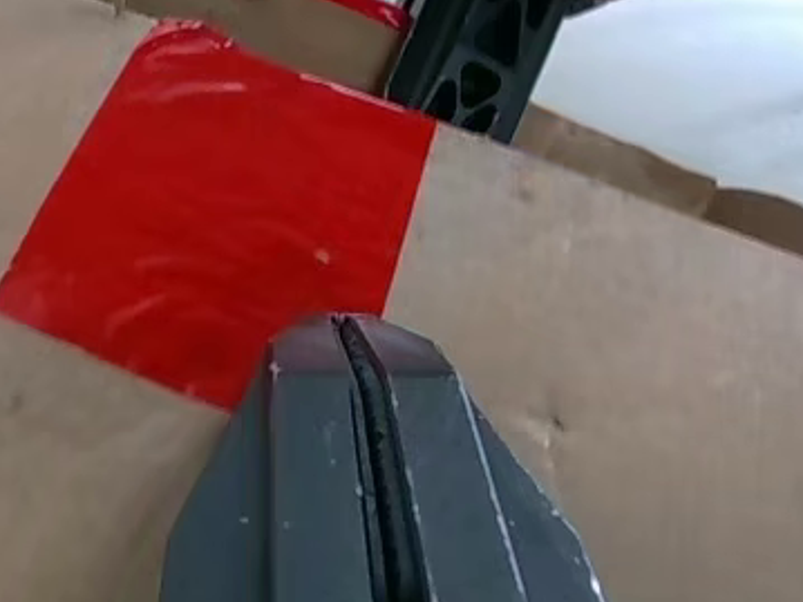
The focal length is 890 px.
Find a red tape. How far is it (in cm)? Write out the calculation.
Position in the image: (211, 213)
Edge pixels: (70, 156), (387, 291)
Span in pixels = sqrt((387 - 70)^2 + (291 - 156)^2) = 345 px
True span: about 4.5 cm
Depth = focal length * true span / span in pixels = 890 * 4.5 / 345 = 11.6 cm
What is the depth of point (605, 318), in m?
0.113
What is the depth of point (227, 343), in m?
0.105
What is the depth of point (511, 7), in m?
0.148
